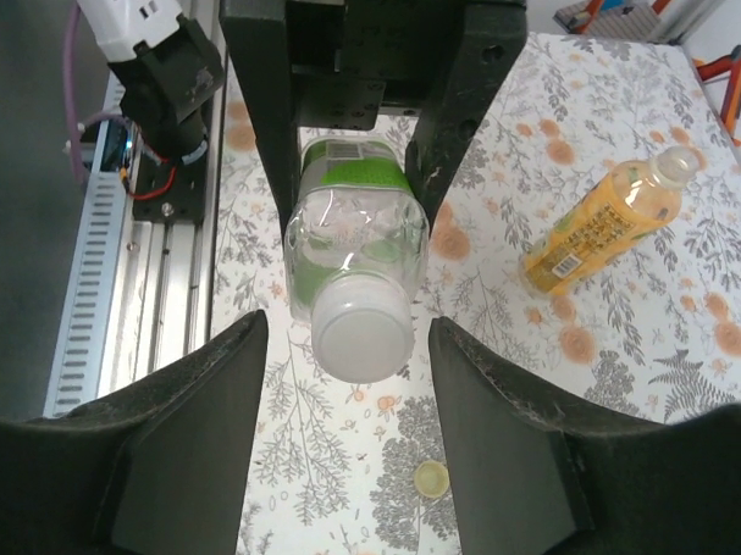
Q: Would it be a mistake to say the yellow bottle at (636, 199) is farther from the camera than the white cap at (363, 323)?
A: no
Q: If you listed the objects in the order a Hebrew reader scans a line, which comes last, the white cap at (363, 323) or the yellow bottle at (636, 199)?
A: the white cap
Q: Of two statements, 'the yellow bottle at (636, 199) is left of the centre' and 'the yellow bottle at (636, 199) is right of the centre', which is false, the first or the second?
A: the first
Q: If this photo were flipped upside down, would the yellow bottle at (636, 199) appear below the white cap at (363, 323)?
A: yes
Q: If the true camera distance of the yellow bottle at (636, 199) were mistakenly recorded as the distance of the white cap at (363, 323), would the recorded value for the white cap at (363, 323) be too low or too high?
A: too high
